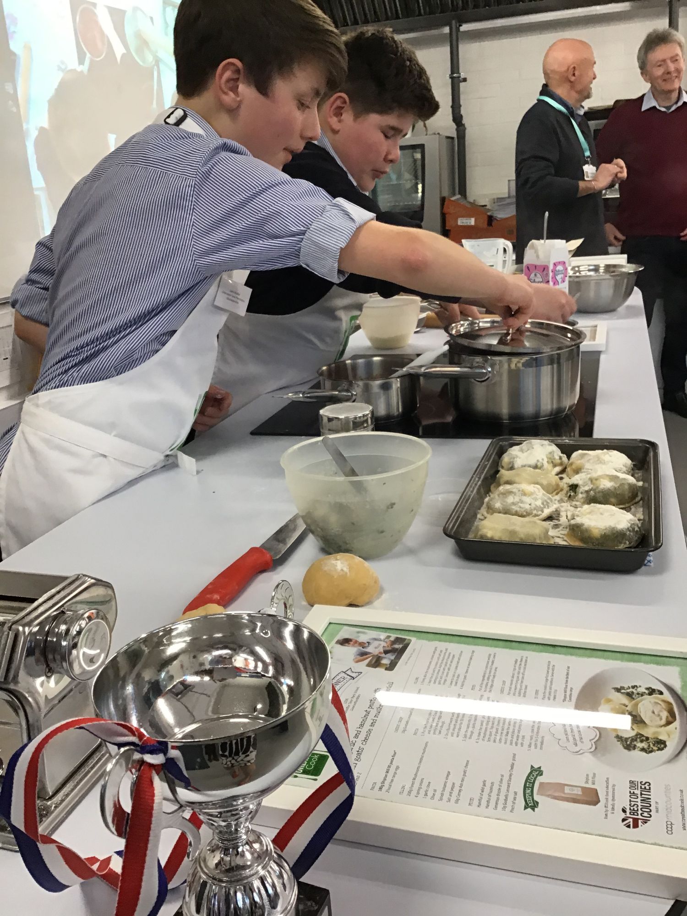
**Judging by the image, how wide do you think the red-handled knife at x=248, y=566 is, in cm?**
Maybe 2.7 cm.

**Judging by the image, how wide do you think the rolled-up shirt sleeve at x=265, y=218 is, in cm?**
Maybe 13.4 cm.

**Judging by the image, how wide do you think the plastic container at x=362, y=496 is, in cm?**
Maybe 15.8 cm.

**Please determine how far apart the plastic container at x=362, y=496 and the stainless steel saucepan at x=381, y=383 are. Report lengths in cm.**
The distance is about 52.7 cm.

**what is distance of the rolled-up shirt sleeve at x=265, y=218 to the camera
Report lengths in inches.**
Roughly 57.4 in from the viewpoint.

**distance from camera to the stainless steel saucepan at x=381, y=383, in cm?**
Roughly 176.7 cm.

